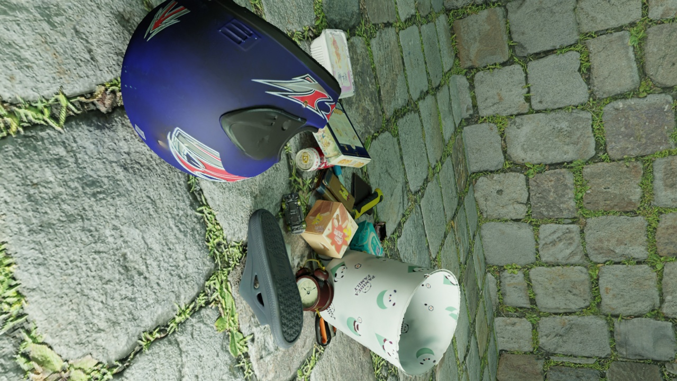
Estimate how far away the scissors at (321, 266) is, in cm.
113.6
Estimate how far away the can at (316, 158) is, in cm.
115.4
